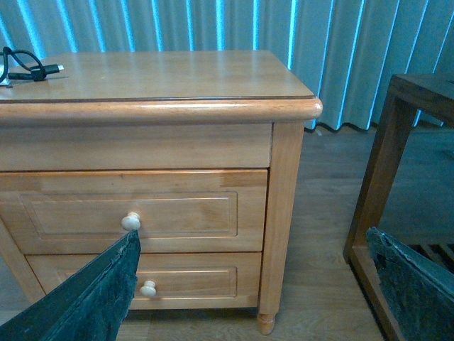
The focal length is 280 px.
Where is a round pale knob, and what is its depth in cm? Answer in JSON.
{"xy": [131, 222], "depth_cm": 38.7}
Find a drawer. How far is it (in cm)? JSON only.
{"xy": [199, 280], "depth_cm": 47.6}
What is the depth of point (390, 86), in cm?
51.0
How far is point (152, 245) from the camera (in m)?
0.428
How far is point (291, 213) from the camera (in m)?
0.402
